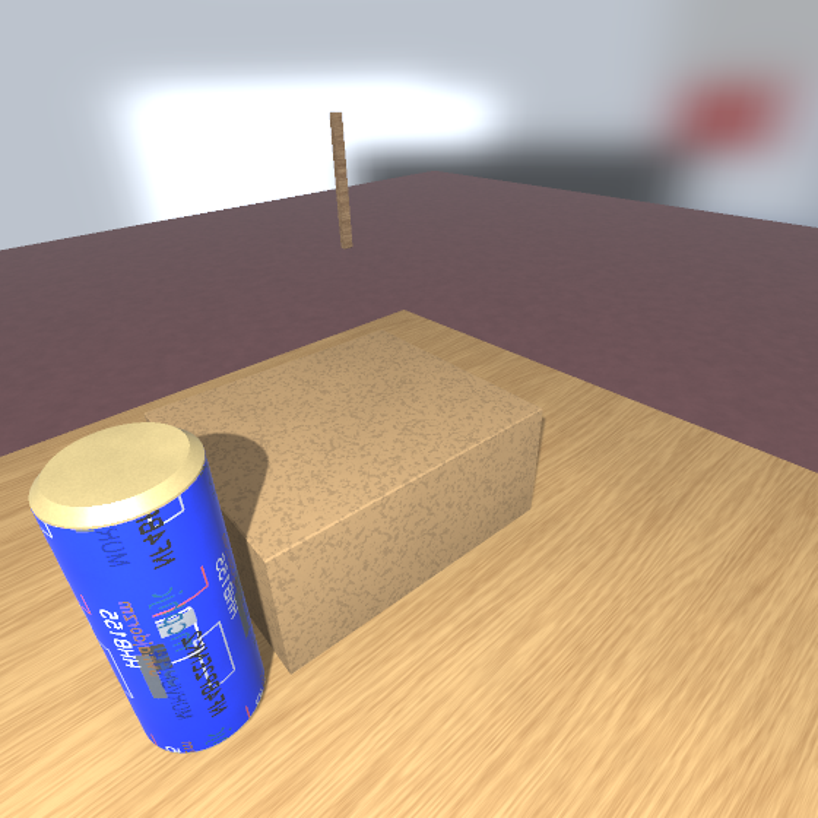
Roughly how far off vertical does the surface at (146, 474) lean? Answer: 90°
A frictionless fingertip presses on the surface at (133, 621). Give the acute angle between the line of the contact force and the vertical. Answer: 90°
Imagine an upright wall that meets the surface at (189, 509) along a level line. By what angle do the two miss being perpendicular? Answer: 90°
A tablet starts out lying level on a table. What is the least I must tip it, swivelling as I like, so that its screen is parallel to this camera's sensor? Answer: 58°
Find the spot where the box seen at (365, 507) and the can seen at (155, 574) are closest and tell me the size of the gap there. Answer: 0.3 inches
